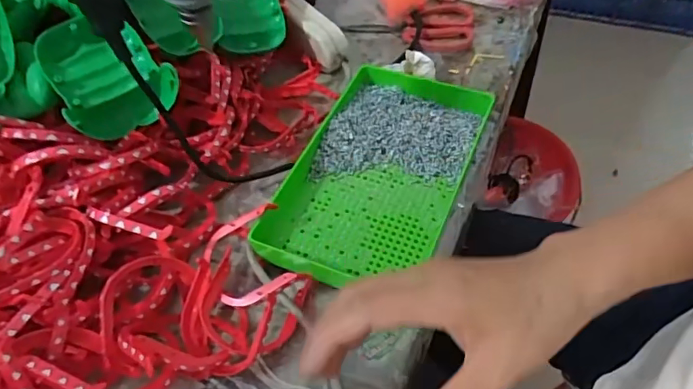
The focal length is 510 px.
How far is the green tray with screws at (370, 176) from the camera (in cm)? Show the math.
Edges: (407, 73), (323, 284)
Physical size ≈ 21.1 cm
Size in pixels = √((407 - 323)² + (284 - 73)²) = 227 px
Depth = focal length · physical size / size in pixels = 510 · 21.1 / 227 = 47.4 cm
